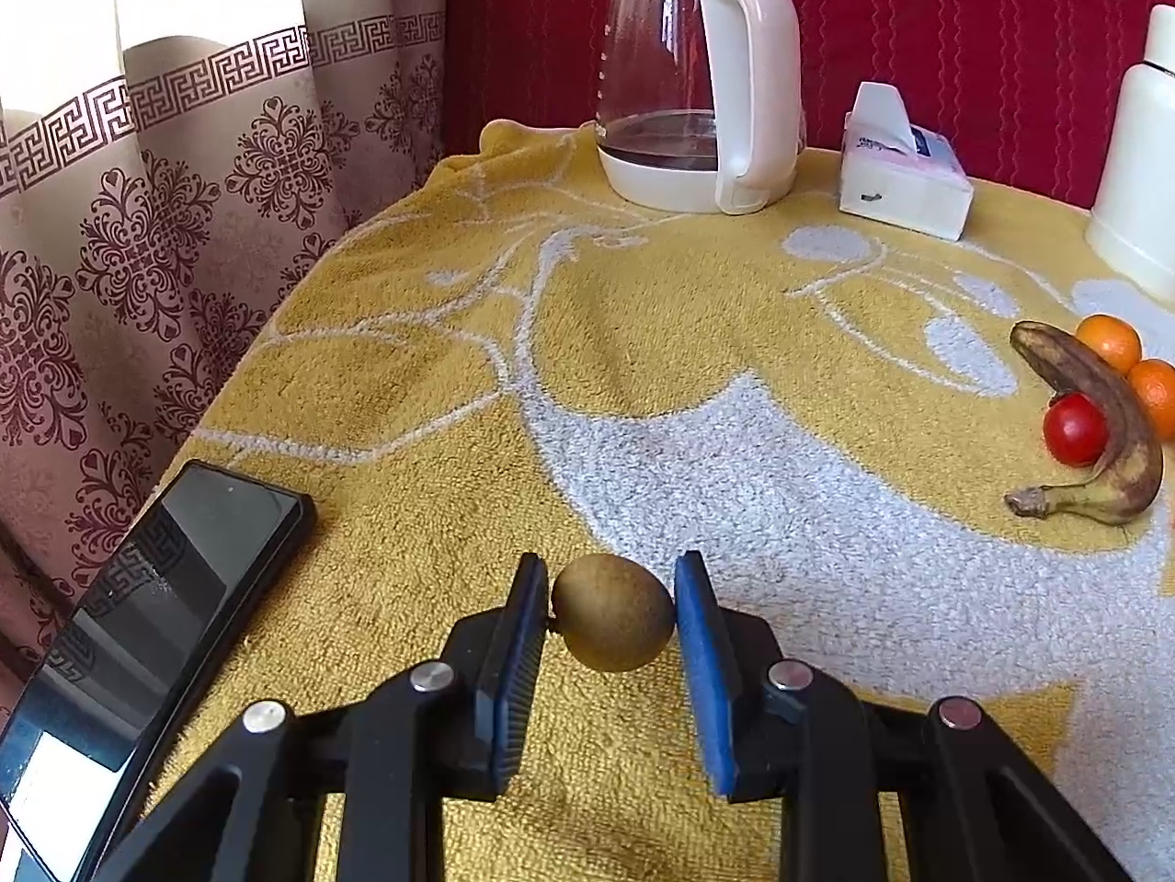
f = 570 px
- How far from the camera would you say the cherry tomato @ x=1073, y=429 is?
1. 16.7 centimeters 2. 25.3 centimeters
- 1
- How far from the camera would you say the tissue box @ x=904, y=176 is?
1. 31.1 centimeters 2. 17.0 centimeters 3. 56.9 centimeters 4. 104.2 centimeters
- 1
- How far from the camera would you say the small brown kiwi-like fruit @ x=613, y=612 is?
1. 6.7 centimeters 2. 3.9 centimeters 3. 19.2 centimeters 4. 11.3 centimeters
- 4
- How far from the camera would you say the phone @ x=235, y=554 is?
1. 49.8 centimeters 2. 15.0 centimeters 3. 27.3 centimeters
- 2
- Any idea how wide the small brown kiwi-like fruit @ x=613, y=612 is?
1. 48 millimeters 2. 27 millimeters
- 2
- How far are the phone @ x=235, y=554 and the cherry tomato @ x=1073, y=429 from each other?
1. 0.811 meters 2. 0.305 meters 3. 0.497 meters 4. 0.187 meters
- 2
